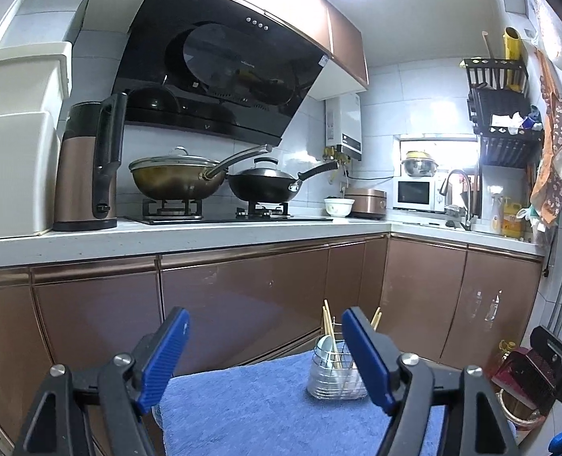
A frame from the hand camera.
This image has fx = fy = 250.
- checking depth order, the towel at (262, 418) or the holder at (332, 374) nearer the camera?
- The towel
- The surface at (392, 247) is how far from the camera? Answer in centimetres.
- Around 124.6 centimetres
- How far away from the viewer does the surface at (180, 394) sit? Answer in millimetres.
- Around 399 millimetres
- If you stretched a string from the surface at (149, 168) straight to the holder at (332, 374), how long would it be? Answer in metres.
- Around 0.687 metres
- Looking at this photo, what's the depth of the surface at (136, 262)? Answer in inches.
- Around 15.5 inches
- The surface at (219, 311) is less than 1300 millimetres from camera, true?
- Yes
